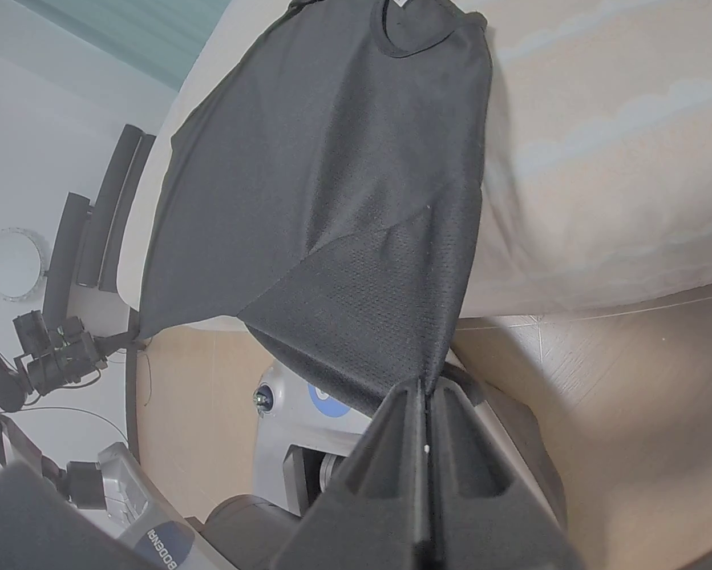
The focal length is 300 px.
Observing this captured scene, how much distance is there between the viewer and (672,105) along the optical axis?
6.7cm

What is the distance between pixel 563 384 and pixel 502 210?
45.1cm

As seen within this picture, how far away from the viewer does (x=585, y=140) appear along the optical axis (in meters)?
0.098

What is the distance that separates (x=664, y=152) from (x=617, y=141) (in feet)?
0.077

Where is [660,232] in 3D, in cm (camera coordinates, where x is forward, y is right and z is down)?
(9.4, 14.6, -1.9)

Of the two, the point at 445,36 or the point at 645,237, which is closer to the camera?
the point at 645,237

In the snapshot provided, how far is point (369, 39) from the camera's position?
187 millimetres

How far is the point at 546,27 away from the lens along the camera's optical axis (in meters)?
0.108

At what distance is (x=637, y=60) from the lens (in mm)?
74

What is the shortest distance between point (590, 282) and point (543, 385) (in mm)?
390

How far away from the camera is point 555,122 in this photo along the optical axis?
0.350 ft

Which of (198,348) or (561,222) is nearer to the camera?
(561,222)

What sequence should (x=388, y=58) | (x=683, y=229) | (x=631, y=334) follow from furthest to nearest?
1. (x=631, y=334)
2. (x=388, y=58)
3. (x=683, y=229)

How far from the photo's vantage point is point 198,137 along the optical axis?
1.350 ft

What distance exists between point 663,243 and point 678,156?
47 millimetres

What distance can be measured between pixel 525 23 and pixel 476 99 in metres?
0.075

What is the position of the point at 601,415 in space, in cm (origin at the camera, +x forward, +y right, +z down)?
(36.9, 38.4, 23.6)

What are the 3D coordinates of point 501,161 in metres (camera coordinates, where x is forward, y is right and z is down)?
(0.126, 0.072, -0.061)

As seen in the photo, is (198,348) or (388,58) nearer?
(388,58)

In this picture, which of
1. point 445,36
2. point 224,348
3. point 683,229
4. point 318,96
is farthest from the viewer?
point 224,348

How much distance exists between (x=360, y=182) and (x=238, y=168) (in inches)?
7.46

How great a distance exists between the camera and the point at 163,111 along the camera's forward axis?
201.4cm

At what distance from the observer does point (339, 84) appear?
19.8 cm
